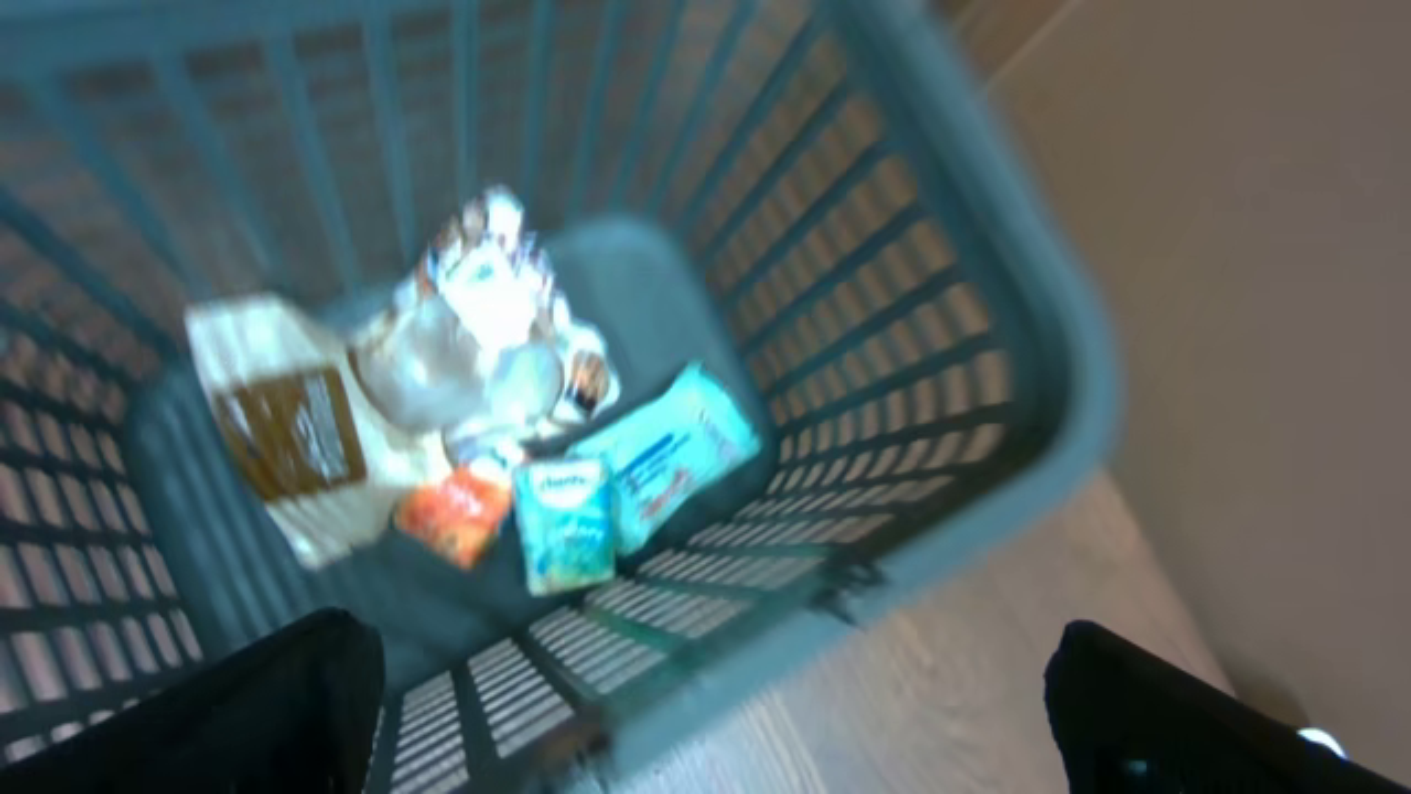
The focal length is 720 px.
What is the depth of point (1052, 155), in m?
0.601
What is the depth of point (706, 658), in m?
0.228
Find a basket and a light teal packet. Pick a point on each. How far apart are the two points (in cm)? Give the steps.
Basket: pixel (746, 151), depth ~ 40.6 cm
Light teal packet: pixel (684, 440), depth ~ 47.1 cm
Difference across the image ~ 17.1 cm
Depth difference = 47.1 - 40.6 = 6.5 cm
Distance = sqrt(difference across the image**2 + depth difference**2) = sqrt(17.1**2 + 6.5**2) = 18.3 cm
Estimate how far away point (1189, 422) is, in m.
0.586
